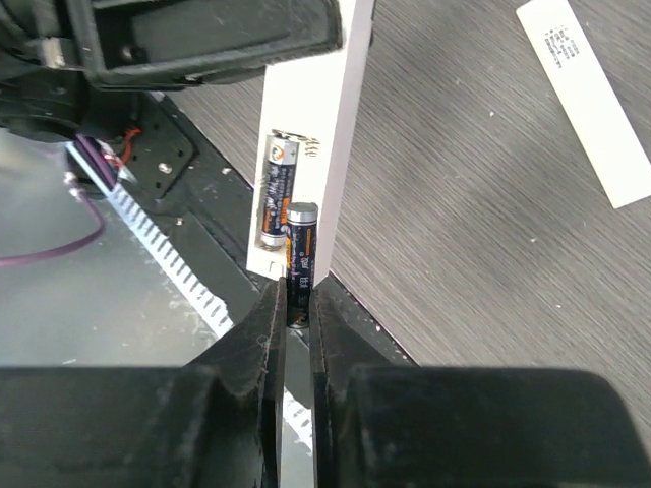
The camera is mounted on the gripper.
So how far away from us is the surface at column 597, row 27 in this picture? Answer in a sentence.
The picture puts the surface at column 597, row 27 at a depth of 12 in.
Taking 0.5 in as the threshold, is the surface at column 568, row 468 beyond it from the camera?
yes
What is the distance between the camera and the surface at column 543, row 217? Answer in a sentence.
The surface at column 543, row 217 has a depth from the camera of 12 in.
camera to the surface at column 622, row 289 distance pls
Answer in a sentence.
The distance from the camera to the surface at column 622, row 289 is 12 in.
